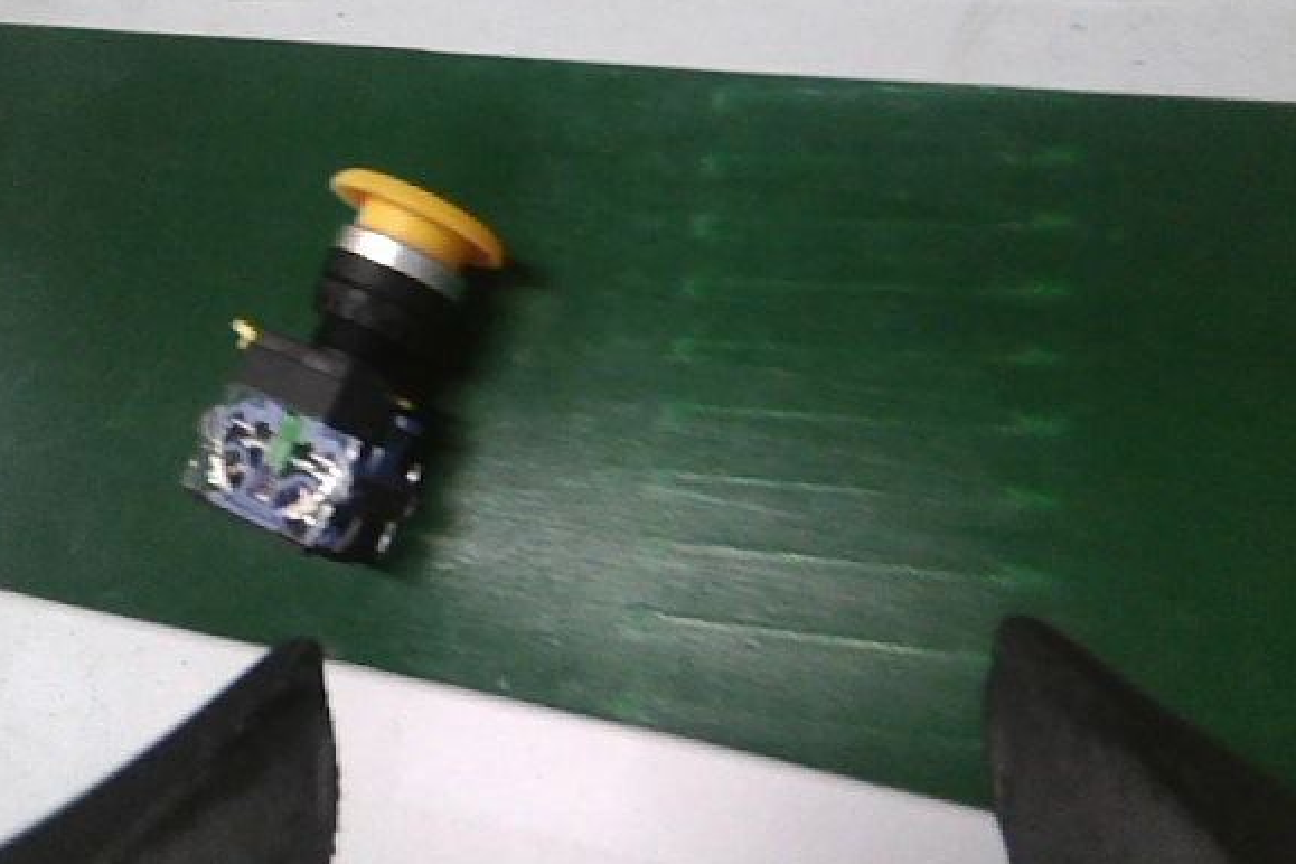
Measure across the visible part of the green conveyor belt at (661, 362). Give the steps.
Real size ≈ 14.8 cm
Edges: (639, 721), (679, 71)
Size in pixels = √((679 - 639)² + (721 - 71)²) = 651 px
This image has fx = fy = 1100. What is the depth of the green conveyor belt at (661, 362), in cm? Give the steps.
Distance from the camera = focal length × real size / size in pixels = 1100 × 14.8 / 651 = 25.0 cm
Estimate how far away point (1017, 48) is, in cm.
25.3
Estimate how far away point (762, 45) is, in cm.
26.8
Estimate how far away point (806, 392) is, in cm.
23.4
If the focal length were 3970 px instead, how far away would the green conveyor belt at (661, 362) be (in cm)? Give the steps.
Distance from the camera = focal length × real size / size in pixels = 3970 × 14.8 / 651 = 90.3 cm
